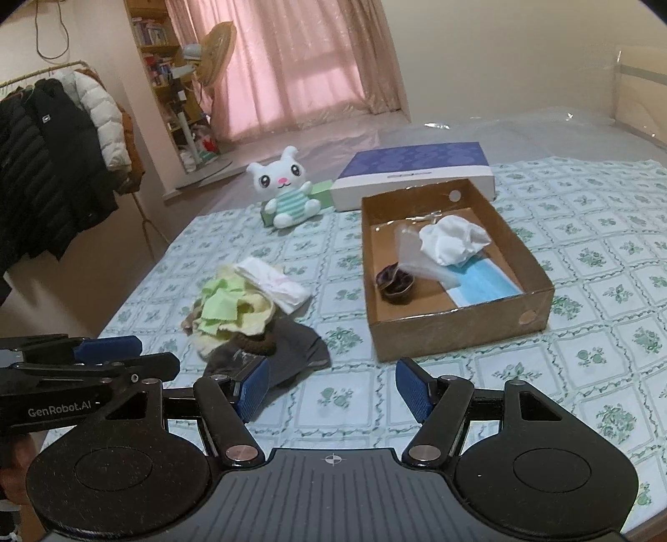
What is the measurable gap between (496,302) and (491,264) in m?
0.154

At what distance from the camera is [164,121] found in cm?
158.5

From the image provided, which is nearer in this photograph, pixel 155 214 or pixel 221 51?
pixel 221 51

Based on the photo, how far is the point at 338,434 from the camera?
0.293 metres

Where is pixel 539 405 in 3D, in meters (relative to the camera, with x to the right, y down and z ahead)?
(0.058, 0.033, 0.069)

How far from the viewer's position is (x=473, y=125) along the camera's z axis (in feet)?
3.455

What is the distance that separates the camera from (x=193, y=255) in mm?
718

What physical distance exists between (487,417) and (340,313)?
0.357m

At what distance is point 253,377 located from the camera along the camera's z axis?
110 millimetres

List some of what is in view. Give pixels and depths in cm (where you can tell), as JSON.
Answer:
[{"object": "cardboard box", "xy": [458, 329], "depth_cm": 31.4}, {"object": "yellow towel", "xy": [254, 316], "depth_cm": 42.6}, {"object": "brown band", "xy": [256, 343]}, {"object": "blue face mask", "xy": [483, 286], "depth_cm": 39.2}, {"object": "white crumpled cloth", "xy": [452, 244], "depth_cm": 43.4}]

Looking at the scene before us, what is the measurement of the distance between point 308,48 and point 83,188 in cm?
168.8

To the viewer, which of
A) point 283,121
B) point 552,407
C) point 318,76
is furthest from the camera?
point 283,121

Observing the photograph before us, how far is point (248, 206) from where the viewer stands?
888mm

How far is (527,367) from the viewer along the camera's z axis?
0.922ft

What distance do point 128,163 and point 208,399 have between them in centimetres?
129.2

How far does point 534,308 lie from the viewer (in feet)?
0.946

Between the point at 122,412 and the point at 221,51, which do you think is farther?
the point at 221,51

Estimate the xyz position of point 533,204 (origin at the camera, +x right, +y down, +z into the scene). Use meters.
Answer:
(0.395, -0.165, 0.505)
